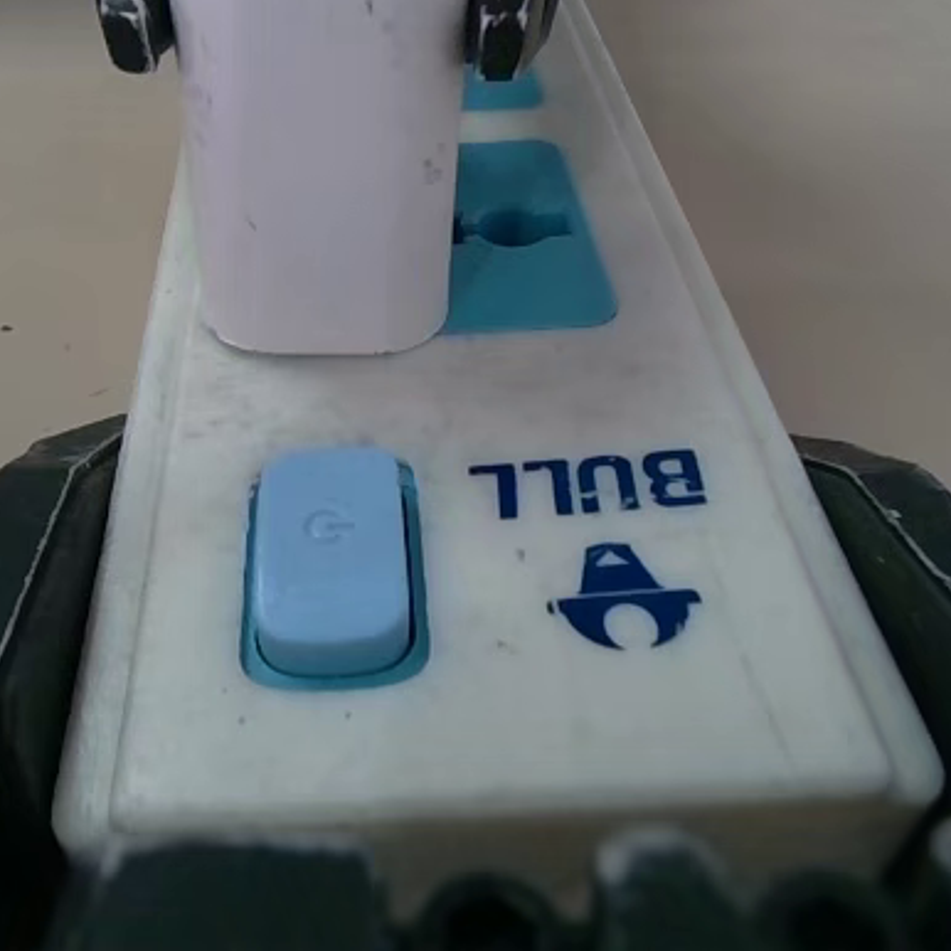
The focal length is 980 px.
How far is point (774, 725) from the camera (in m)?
0.063
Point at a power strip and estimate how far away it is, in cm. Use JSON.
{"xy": [535, 580], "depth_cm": 7.1}
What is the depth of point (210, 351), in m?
0.090
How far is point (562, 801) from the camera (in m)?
0.061
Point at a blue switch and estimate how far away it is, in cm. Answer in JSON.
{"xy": [323, 565], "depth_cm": 6.9}
